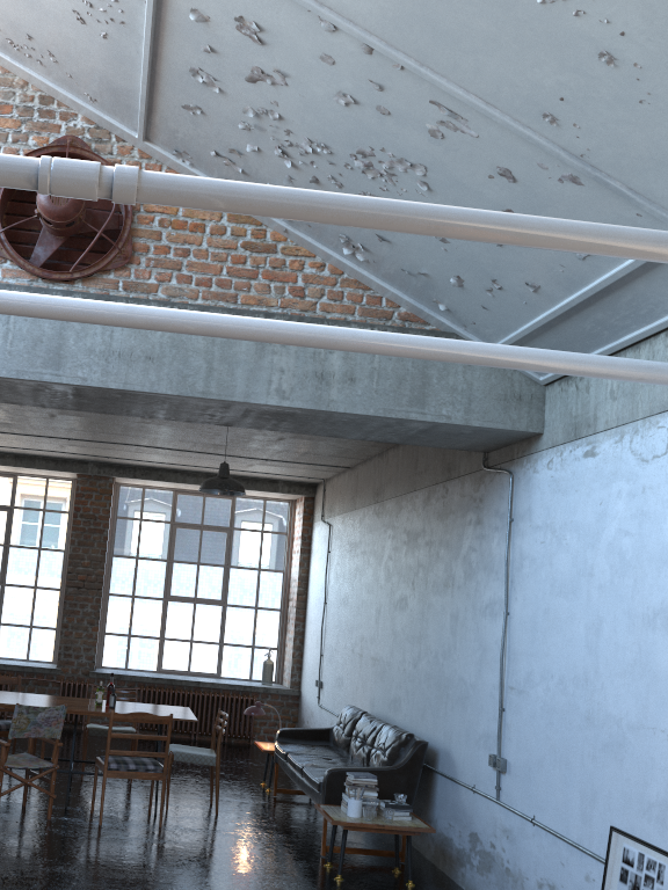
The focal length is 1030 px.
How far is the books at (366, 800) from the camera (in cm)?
829.2
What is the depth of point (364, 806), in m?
8.258
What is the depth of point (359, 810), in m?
8.245
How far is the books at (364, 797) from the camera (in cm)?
829.6
